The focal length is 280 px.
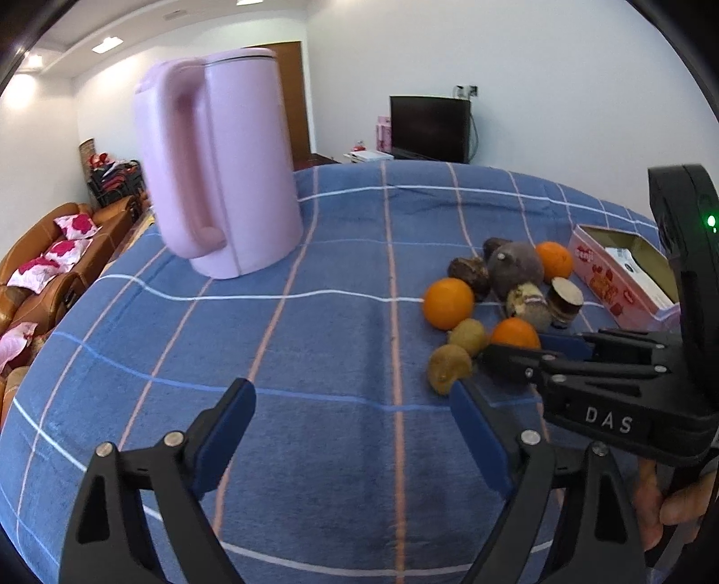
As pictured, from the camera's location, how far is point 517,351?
0.130 m

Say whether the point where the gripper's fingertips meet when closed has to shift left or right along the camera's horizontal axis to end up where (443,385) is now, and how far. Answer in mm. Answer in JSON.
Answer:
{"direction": "right", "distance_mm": 51}

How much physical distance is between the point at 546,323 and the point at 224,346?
23.2 centimetres

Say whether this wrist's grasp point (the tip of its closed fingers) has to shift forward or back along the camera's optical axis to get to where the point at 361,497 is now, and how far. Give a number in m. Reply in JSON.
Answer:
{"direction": "back", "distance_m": 0.024}

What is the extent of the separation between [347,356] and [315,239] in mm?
167

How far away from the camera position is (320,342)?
181 mm

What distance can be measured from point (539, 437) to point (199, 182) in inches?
10.30

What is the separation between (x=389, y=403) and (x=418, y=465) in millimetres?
40

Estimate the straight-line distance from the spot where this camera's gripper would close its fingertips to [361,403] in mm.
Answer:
25

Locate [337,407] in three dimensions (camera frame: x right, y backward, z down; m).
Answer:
(-0.008, -0.144, 0.055)

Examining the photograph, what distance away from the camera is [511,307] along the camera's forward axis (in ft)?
0.578

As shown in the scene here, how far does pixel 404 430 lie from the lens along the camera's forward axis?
0.438ft

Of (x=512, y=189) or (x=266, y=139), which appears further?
(x=512, y=189)

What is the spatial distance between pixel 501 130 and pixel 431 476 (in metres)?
1.660

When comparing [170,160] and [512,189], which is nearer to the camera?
[170,160]

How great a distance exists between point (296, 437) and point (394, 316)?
0.110m

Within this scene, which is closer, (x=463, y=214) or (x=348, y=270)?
(x=348, y=270)

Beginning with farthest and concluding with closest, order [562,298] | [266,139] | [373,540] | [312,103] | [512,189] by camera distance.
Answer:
[312,103] > [512,189] > [266,139] > [562,298] > [373,540]

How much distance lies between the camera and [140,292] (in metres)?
0.218

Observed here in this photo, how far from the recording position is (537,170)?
1039 millimetres

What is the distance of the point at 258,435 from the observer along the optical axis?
0.131m

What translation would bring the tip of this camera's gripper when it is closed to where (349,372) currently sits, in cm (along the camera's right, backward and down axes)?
(-0.1, -3.2, 0.4)

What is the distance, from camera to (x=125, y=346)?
0.175 meters

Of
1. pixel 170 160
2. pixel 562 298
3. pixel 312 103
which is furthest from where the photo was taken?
pixel 312 103

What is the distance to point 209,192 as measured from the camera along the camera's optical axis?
193 mm

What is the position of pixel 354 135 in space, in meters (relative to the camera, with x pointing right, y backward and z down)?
(0.035, -2.578, -1.865)

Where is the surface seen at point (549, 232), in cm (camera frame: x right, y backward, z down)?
(25.8, -28.2, -9.7)
